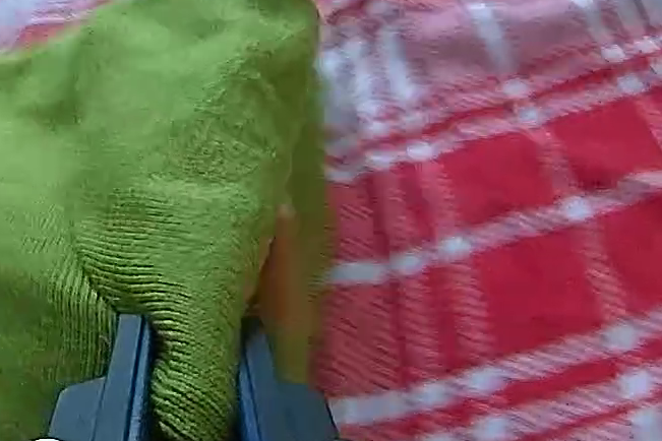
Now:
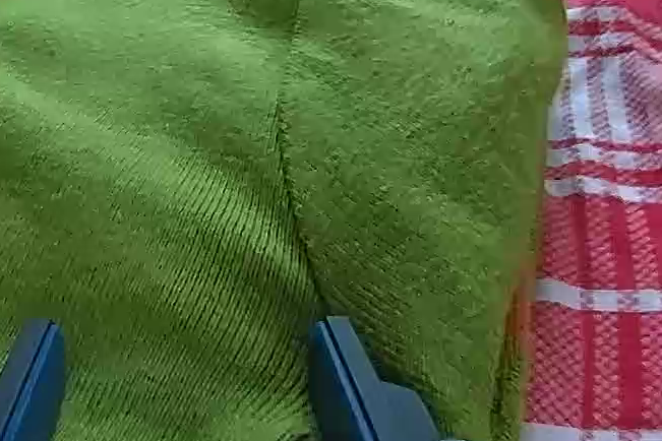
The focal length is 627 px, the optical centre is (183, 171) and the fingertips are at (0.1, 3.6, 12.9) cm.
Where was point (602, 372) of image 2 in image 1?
[414, 330]
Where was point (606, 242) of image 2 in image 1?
[401, 207]
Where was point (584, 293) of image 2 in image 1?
[384, 263]
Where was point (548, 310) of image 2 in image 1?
[346, 291]
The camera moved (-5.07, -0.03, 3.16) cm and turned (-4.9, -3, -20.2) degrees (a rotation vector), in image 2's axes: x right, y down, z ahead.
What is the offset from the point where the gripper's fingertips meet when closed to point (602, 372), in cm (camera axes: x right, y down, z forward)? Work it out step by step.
In image 1: (414, 330)
Lens distortion: too large to triangulate
Depth by eye ≈ 12.4 cm
Right of the camera ≈ 10.4 cm
Down from the camera ≈ 5.0 cm
From the fingertips = (right, down, depth) - fingertips = (10.4, 5.0, 12.4) - (0.1, 3.6, 12.9) = (10.3, 1.4, -0.5) cm
Would closing now pinch that exact spot? no
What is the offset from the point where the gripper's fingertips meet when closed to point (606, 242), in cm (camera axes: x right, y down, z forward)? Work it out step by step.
In image 1: (401, 207)
Lens distortion: too large to triangulate
Depth by eye ≈ 14.9 cm
Right of the camera ≈ 12.1 cm
Down from the camera ≈ 2.0 cm
From the fingertips = (right, down, depth) - fingertips = (12.1, 2.0, 14.9) - (0.1, 3.6, 12.9) = (12.0, -1.6, 2.0) cm
Would closing now pinch that exact spot? no
